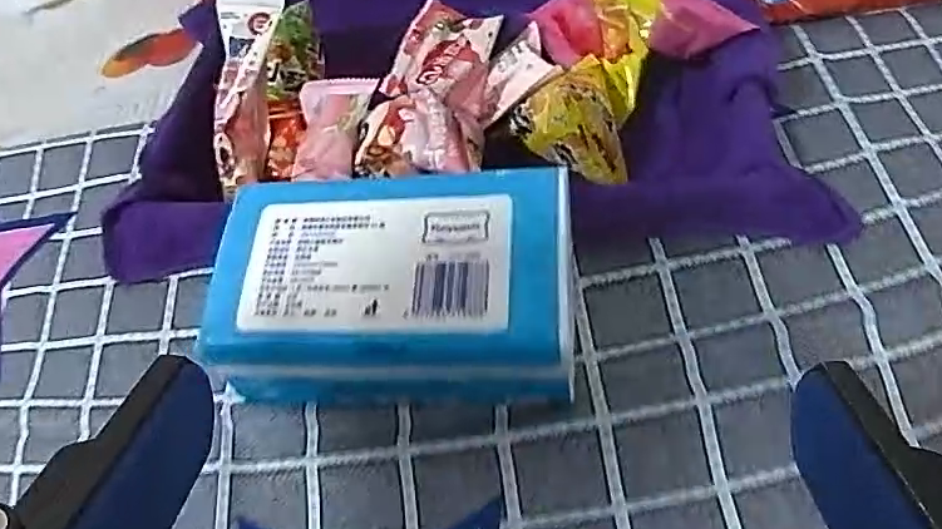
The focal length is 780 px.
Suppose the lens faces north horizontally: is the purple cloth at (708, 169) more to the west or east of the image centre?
East

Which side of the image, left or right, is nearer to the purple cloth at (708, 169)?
Right

